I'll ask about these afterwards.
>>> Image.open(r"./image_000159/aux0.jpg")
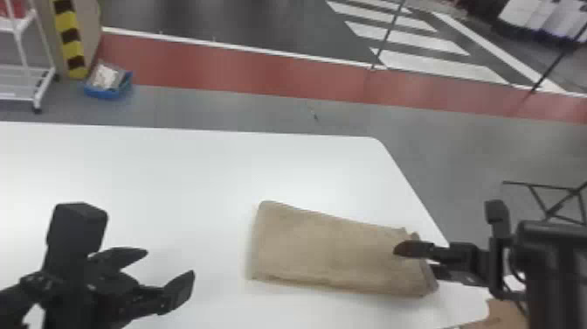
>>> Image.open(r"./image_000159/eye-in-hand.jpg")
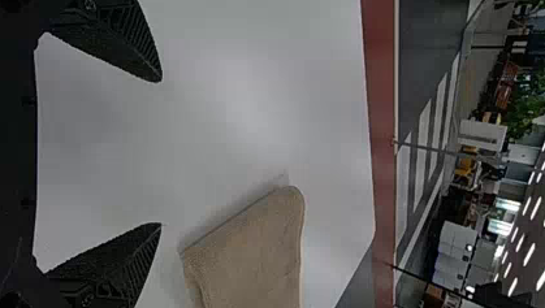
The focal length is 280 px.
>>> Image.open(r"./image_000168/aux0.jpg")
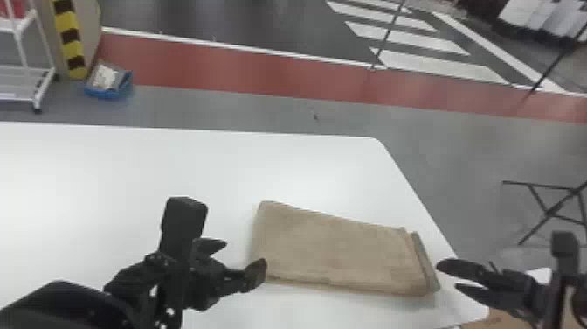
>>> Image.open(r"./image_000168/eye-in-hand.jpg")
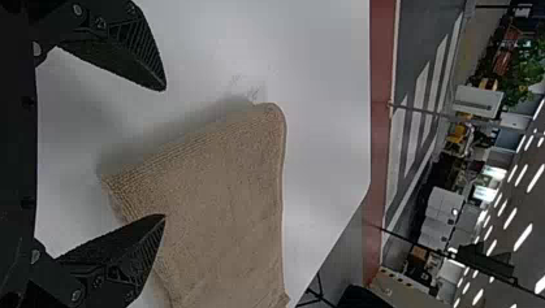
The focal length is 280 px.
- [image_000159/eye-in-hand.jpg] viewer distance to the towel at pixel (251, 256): 0.37m
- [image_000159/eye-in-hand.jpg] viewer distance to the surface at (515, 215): 7.79m
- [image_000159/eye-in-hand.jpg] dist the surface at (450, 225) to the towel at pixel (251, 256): 8.03m
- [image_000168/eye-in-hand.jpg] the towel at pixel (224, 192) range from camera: 0.29m
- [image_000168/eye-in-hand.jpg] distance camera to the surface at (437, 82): 5.07m
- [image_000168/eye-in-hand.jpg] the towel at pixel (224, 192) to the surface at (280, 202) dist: 0.11m
